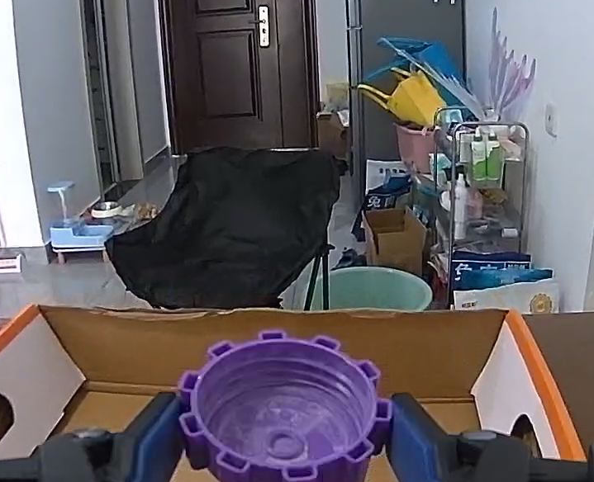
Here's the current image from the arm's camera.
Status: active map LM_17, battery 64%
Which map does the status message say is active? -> The active map is LM_17.
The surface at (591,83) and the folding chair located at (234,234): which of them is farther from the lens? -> Of the surface at (591,83) and the folding chair located at (234,234), the more distant from the viewpoint is the folding chair located at (234,234).
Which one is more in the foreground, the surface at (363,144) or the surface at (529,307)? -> Comparing the surface at (363,144) and the surface at (529,307), the smaller distance from the camera belongs to the surface at (529,307).
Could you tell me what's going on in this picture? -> A gripper holds a round purple plastic piece with a notched rim above an open cardboard box, in a room with a black chair, a brown door and a cluttered metal cart.
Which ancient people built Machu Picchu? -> The Inca
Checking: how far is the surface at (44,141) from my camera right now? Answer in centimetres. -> The surface at (44,141) sits 275 cm from the camera.
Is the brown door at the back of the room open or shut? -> The brown door is shut.
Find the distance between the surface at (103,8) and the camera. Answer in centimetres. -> Along the camera's viewing axis, the surface at (103,8) is 365 cm out.
